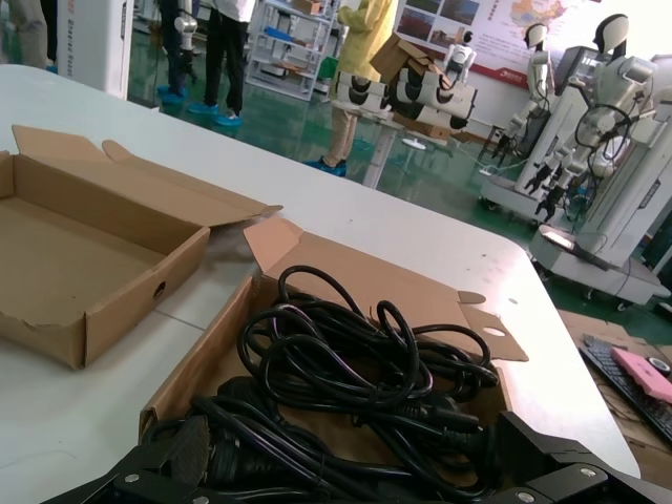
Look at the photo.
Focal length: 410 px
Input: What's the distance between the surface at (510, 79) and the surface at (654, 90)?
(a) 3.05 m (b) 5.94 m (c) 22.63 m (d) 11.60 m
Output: a
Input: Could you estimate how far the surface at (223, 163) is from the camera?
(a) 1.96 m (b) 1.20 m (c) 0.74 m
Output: c
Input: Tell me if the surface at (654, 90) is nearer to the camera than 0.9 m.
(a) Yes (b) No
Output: b
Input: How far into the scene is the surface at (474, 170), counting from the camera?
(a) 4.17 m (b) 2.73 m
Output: a
